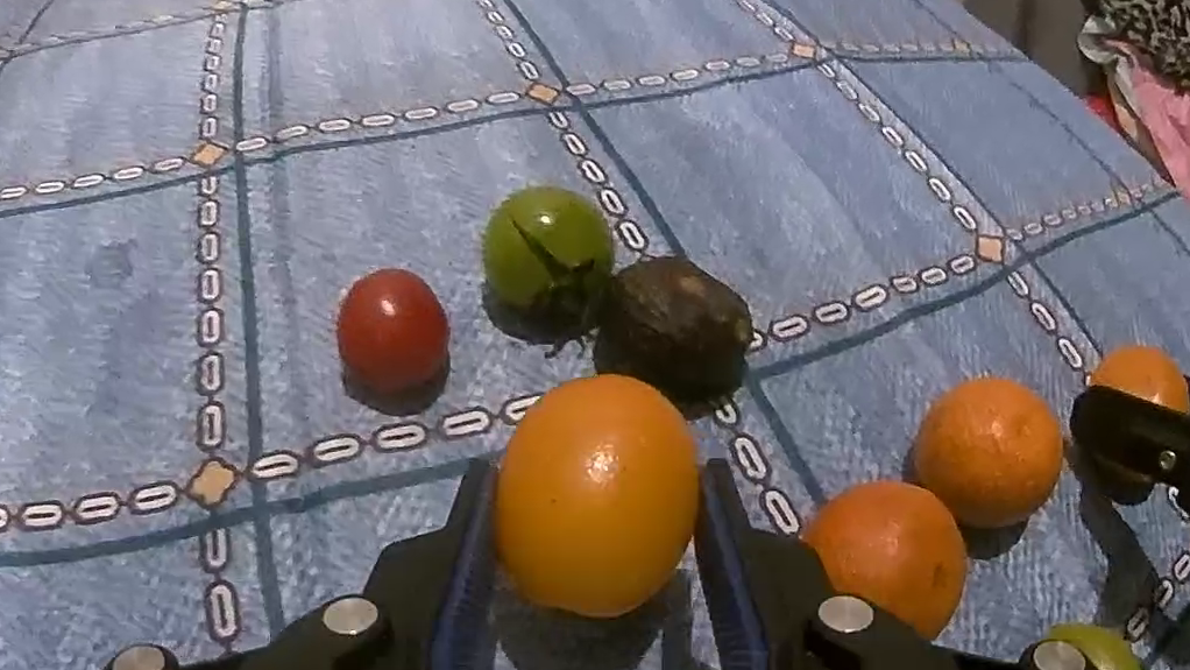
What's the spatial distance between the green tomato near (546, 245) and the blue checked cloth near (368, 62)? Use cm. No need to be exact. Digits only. 15
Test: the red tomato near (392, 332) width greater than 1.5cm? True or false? True
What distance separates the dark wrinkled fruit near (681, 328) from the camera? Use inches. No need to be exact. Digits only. 7
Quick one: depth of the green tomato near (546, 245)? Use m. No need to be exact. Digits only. 0.17
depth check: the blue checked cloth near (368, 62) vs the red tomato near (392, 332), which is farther blue checked cloth
